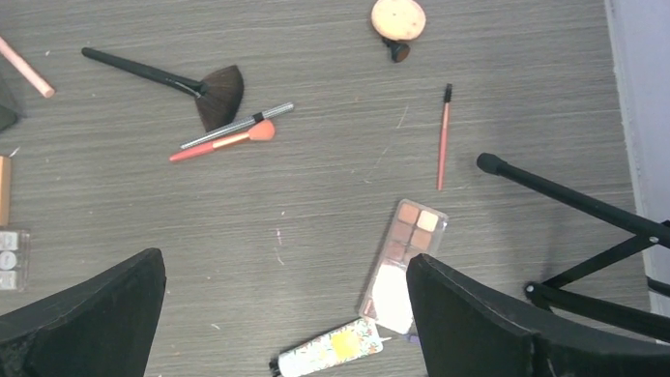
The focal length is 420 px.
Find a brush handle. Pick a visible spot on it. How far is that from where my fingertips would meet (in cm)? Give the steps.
Where the fingertips would meet: at (284, 262), depth: about 14.9 cm
Brush handle: at (190, 86), depth: about 45.5 cm
Forward = object depth - fingertip depth = 45.5 - 14.9 = 30.6 cm
Right of the fingertips: about -10.8 cm
Down from the fingertips: about -15.5 cm
Total distance = sqrt(forward^2 + right^2 + down^2) = sqrt(30.6^2 + (-10.8)^2 + (-15.5)^2) = 36.0 cm
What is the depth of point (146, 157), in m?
0.46
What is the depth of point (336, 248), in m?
0.44
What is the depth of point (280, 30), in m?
0.47
